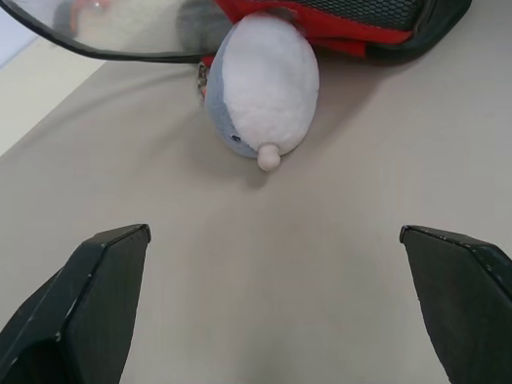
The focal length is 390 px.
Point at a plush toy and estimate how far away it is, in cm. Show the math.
Location: (261, 92)
Edges: (232, 150), (294, 28)
Apparent size = sqrt((294 - 232)^2 + (150 - 28)^2) = 137 px
True size: about 7.7 cm
Depth = focal length * true size / apparent size = 390 * 7.7 / 137 = 21.9 cm
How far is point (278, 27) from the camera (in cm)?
21.5
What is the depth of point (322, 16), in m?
0.210
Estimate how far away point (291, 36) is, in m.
0.216
